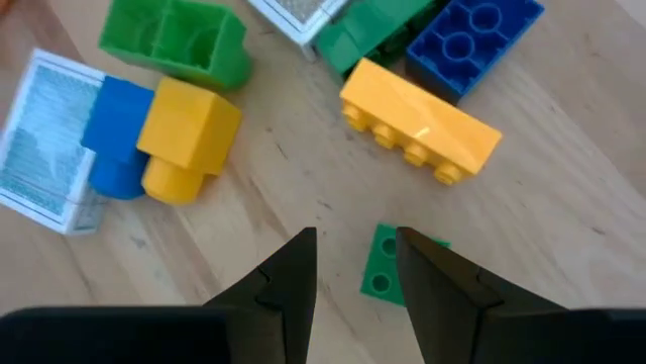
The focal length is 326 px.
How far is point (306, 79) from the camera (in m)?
0.172
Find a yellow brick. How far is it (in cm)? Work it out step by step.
Location: (419, 116)
Endpoints: (344, 86), (484, 164)
Size in pixels = √((484 − 344)² + (164 − 86)²) = 160 px
Physical size ≈ 6.4 cm
Depth = focal length × physical size ÷ size in pixels = 326 × 6.4 ÷ 160 = 13.0 cm
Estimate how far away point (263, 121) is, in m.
0.176
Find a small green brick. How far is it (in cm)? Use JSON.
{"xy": [386, 266], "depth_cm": 13.8}
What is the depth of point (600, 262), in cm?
14.0
